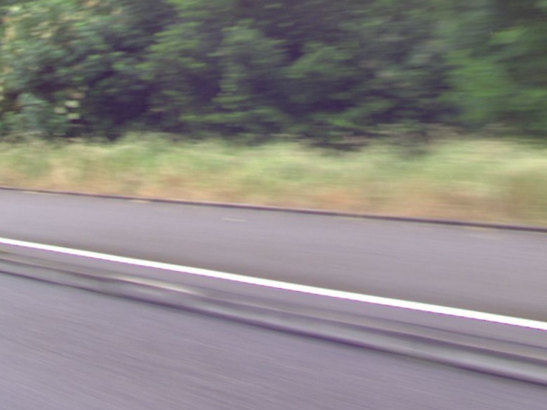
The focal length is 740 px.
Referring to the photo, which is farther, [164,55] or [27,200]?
[164,55]

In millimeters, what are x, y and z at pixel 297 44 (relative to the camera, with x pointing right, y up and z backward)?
(408, 2689, -12534)

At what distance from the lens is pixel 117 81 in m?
14.9

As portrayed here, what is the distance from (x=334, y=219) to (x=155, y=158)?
4150 millimetres

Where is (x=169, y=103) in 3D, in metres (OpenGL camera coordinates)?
(-2.05, 1.96, -14.45)

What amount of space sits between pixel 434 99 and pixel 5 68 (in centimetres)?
935

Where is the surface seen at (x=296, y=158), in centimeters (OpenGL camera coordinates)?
(30, 61, -982)

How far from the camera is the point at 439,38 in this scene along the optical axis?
1309cm

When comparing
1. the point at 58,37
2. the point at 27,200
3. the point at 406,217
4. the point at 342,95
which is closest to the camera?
the point at 406,217

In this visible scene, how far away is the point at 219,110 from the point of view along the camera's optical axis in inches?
525

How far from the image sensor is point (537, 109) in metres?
10.9

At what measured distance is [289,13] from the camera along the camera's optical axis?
1205 centimetres

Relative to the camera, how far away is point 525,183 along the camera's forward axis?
7.64m

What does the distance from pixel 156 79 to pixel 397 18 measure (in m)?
4.76

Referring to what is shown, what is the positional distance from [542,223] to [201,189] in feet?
15.2

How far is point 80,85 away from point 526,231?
10.0 metres

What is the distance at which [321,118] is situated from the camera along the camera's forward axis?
42.8 ft

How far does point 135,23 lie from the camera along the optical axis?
14.3 metres

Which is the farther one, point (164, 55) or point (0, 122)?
point (0, 122)

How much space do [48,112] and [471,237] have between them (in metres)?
9.69

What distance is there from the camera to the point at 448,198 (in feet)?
26.3

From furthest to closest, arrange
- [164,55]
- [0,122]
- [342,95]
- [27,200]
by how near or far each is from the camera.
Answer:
[0,122] > [164,55] > [342,95] > [27,200]

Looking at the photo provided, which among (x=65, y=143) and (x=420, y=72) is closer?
(x=420, y=72)
